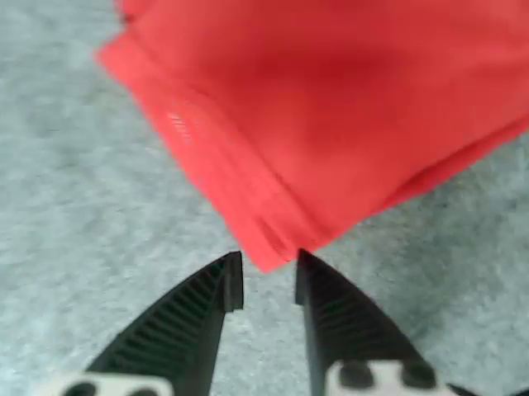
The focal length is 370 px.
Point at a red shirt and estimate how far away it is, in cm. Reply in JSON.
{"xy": [331, 115], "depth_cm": 18.6}
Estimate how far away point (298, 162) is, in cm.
19.4
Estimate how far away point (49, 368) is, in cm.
24.2
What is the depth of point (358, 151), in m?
0.191
